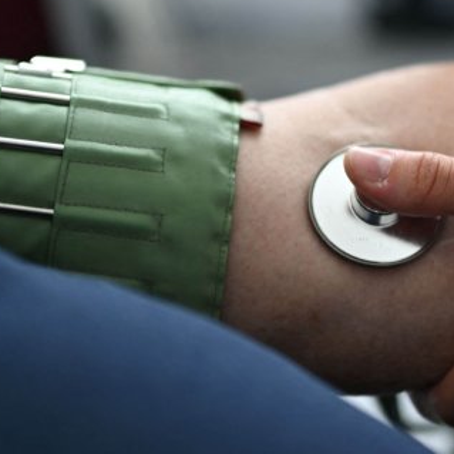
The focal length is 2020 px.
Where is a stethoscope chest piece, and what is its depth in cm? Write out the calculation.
Pixel: (365, 222)
Opposite edges: (310, 191), (421, 254)
Size in pixels = √((421 − 310)² + (254 − 191)²) = 128 px
True size ≈ 4.2 cm
Distance from the camera = focal length × true size ÷ size in pixels = 2020 × 4.2 ÷ 128 = 66.3 cm
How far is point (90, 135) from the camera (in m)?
0.64
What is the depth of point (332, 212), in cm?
66.7
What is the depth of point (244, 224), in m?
0.66
